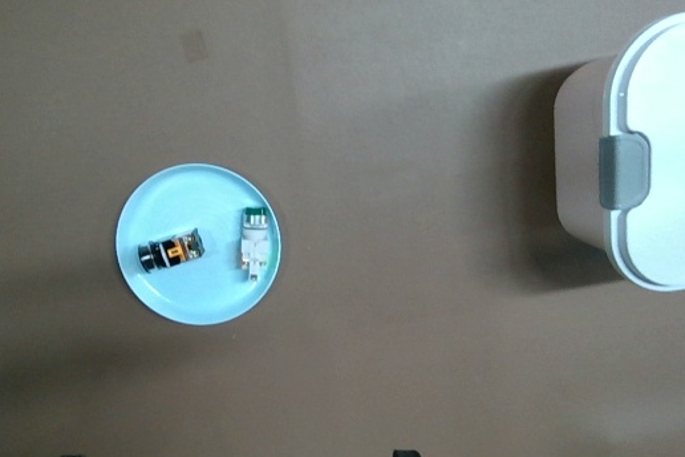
<question>How broad is the light blue plate seen at (206,290)? I need it in cm.</question>
<answer>Around 19 cm</answer>
<question>Where along the depth axis is the light blue plate seen at (206,290), counting from the camera? I need it in cm.</question>
<answer>Around 61 cm</answer>
